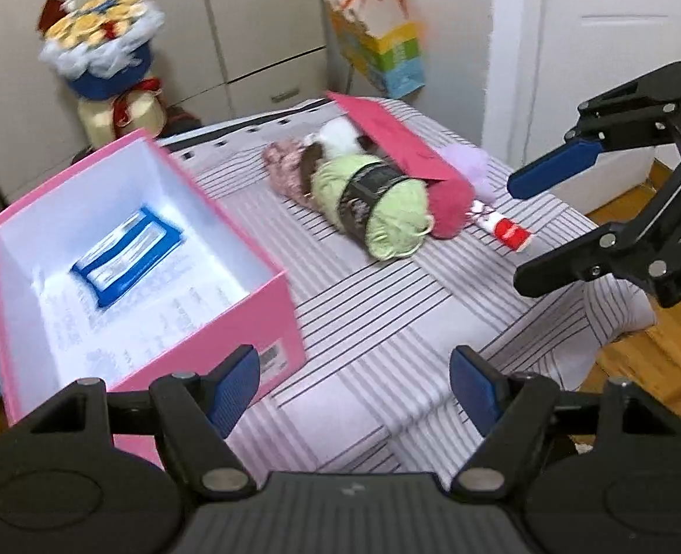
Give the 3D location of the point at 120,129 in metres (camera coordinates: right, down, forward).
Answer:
(-0.475, -0.310, 0.814)

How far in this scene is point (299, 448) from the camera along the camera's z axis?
11.85 inches

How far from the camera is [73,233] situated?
0.419m

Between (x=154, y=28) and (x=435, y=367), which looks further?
(x=154, y=28)

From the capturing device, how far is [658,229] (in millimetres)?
129

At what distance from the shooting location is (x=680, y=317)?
1035 millimetres

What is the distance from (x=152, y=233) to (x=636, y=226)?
0.427 metres

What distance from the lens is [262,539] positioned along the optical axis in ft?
0.155

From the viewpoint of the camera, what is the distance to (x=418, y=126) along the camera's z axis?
59.1 cm

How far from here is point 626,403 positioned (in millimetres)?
78

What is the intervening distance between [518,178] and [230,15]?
3.551 feet

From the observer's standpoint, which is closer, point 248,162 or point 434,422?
point 434,422

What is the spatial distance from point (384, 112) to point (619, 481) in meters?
0.515

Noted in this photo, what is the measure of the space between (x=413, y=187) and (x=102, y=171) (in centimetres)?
32.3

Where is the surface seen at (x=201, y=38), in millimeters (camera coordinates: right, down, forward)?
(-374, -627, 996)

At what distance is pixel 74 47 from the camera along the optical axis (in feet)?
2.042

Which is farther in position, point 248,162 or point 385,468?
point 248,162
